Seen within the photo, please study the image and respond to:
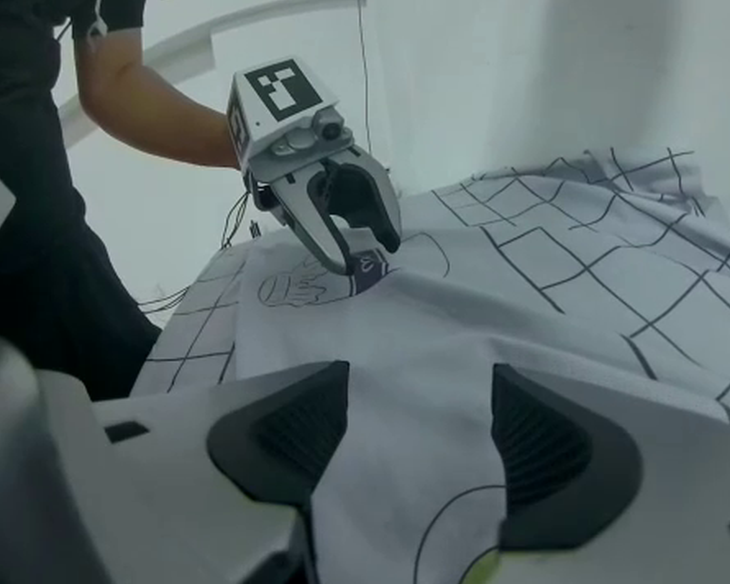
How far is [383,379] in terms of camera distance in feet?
0.48

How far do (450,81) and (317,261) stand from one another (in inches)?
24.14

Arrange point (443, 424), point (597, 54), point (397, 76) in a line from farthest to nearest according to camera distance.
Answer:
point (397, 76), point (597, 54), point (443, 424)

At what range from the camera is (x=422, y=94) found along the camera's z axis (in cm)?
62.3

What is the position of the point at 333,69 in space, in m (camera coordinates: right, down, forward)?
(-0.177, -0.908, 0.802)

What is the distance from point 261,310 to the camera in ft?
0.76

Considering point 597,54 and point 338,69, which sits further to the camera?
point 338,69

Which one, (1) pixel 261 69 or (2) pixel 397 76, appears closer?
(1) pixel 261 69

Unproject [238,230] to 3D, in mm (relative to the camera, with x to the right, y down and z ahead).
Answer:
(-669, -300, 1248)

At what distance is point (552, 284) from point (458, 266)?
82mm

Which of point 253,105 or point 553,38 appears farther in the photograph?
point 553,38

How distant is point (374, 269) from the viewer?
0.22m

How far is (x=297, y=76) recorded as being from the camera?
0.17 meters

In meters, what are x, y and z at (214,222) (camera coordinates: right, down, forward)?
(-0.794, -0.331, 1.204)

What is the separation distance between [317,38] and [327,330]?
1194 millimetres

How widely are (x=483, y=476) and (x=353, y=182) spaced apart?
238mm

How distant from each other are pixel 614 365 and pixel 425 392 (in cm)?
11.0

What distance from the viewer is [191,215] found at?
116.9 centimetres

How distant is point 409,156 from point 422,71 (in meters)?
0.34

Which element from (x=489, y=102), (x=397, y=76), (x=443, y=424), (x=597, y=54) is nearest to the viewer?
(x=443, y=424)

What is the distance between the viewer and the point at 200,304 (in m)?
0.28

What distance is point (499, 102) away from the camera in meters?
0.37

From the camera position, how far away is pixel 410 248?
251 mm
